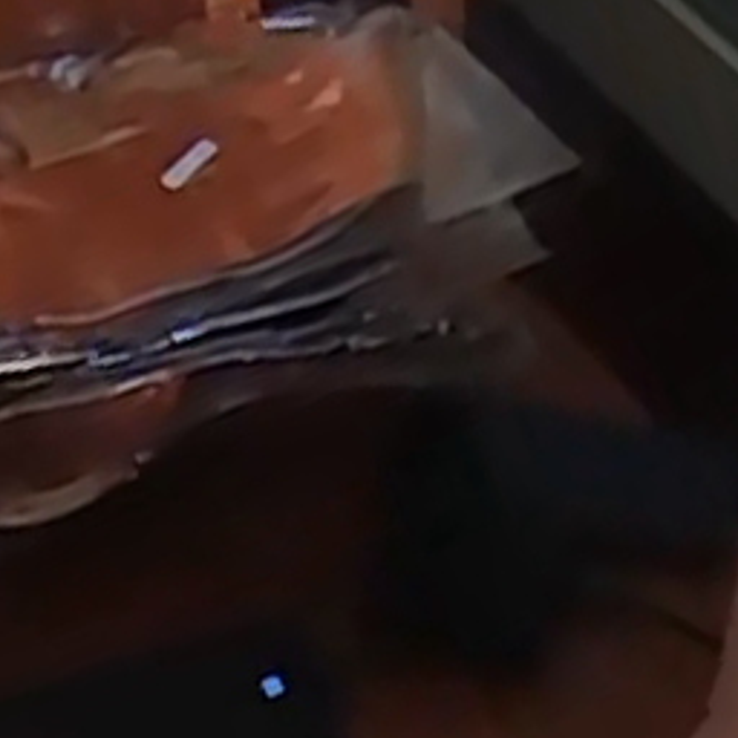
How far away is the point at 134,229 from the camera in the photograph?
866 mm

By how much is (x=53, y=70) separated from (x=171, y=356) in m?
0.23

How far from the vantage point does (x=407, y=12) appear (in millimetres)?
997

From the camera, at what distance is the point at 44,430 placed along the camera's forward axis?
2.658 feet

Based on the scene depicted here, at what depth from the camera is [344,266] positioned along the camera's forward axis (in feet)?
2.76

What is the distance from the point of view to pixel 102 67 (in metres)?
0.97

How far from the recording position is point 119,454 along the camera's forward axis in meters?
0.82

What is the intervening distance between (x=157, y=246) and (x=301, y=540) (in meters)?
0.15

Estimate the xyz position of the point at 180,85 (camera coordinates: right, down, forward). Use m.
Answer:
(-0.095, -0.143, 0.955)

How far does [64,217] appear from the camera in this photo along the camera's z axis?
0.88 meters

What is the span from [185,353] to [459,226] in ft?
0.44

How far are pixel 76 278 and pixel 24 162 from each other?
0.11 meters

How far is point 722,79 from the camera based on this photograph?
6.670 feet

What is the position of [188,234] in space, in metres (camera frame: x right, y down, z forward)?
(-0.081, -0.061, 0.861)

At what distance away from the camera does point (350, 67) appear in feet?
3.13

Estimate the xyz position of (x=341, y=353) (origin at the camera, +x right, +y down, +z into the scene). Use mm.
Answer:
(-12, -7, 831)

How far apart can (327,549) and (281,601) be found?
0.04 m
